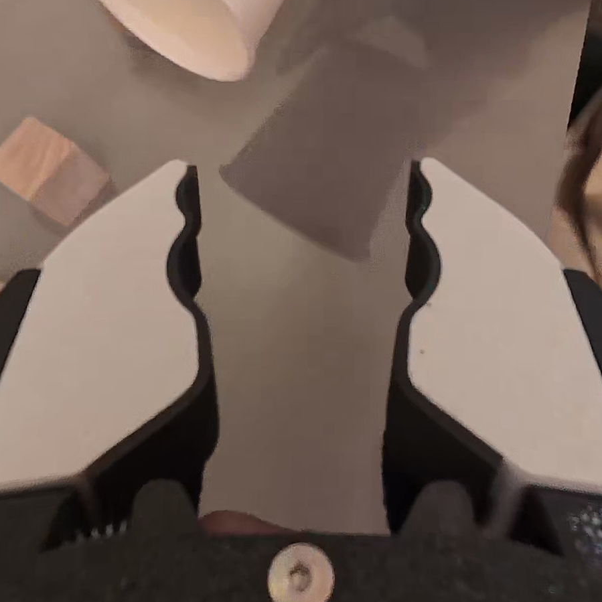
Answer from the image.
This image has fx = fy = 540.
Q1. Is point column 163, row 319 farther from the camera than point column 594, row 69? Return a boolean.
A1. false

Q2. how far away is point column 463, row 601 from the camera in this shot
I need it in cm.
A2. 5.3 centimeters

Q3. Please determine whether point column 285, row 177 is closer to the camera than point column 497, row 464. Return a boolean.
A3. false

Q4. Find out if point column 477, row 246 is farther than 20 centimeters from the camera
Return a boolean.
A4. false

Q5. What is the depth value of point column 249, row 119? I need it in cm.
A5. 30.8 centimeters

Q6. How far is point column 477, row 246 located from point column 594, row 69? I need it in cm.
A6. 43.6 centimeters

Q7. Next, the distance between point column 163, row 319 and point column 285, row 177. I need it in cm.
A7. 22.5 centimeters

